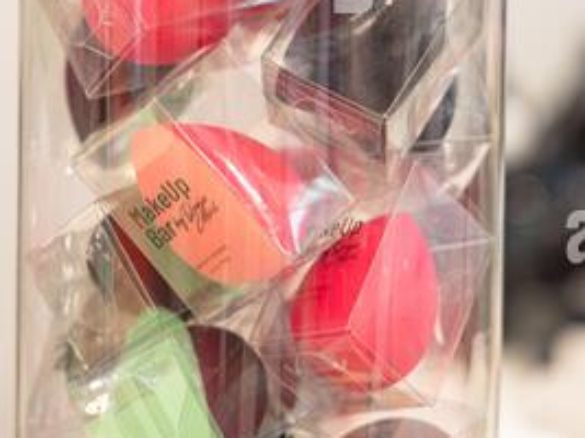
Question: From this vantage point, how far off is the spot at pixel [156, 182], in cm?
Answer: 61

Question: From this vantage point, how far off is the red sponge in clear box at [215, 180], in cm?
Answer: 60

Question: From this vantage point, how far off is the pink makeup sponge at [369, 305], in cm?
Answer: 61

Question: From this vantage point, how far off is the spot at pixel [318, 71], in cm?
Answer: 61

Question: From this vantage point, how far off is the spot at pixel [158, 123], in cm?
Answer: 61

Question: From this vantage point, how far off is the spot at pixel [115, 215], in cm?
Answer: 62

